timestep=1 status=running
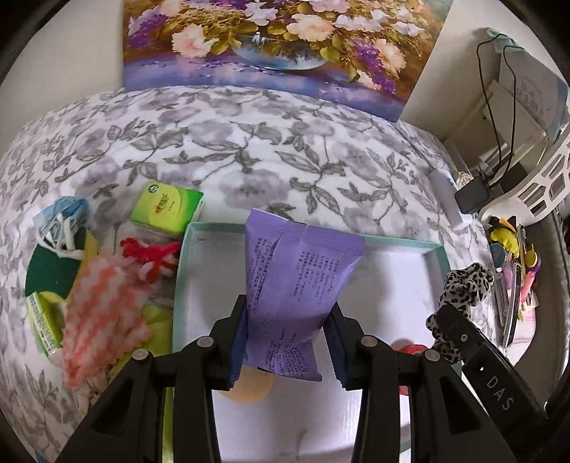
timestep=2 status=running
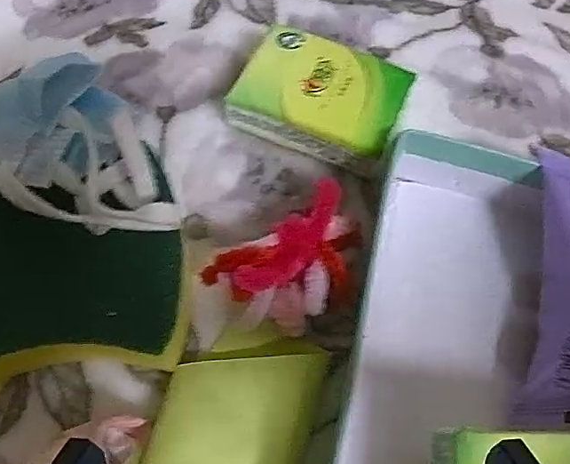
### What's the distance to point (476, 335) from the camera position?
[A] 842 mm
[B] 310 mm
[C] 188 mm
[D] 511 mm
C

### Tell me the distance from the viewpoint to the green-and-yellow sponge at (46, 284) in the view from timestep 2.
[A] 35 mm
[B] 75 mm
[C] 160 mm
C

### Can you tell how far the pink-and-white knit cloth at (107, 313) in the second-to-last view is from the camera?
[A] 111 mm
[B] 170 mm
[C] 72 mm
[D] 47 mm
A

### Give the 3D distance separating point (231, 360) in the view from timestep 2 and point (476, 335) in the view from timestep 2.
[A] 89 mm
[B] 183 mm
A

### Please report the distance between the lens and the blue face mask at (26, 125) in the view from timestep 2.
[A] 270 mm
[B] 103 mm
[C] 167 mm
C

